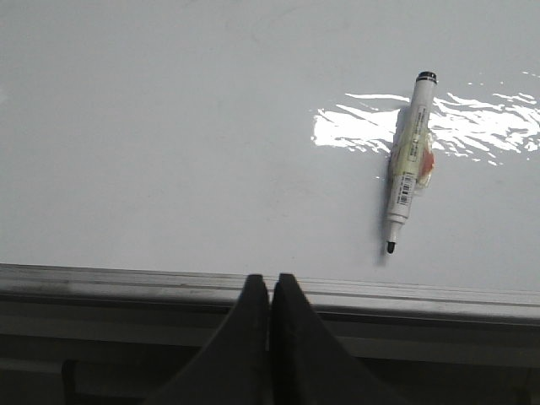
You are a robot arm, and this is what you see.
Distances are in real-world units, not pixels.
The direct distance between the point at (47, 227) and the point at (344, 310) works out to 9 inches.
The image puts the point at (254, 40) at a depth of 14 inches.
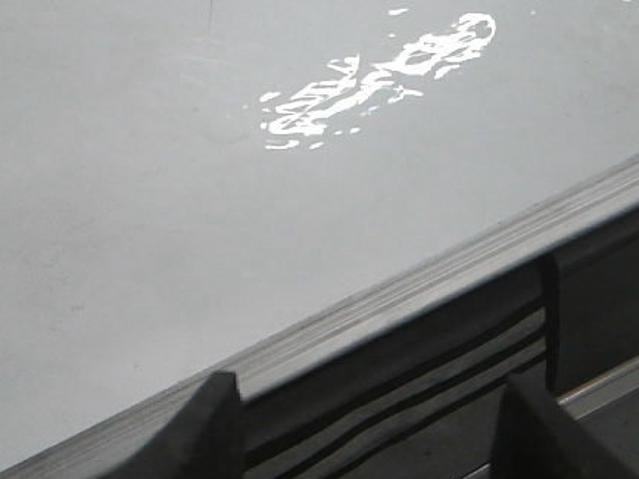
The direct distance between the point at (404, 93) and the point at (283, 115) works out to 2 inches.
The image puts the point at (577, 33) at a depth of 11 inches.
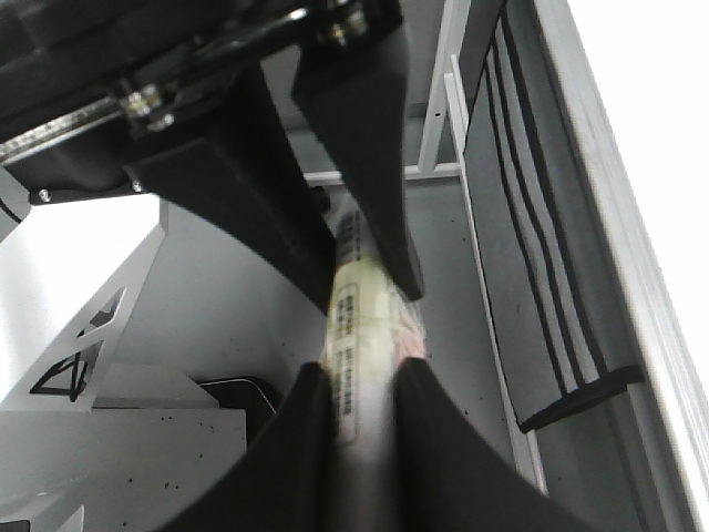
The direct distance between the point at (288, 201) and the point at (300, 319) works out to 40 inches.
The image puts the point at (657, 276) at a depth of 11 inches.
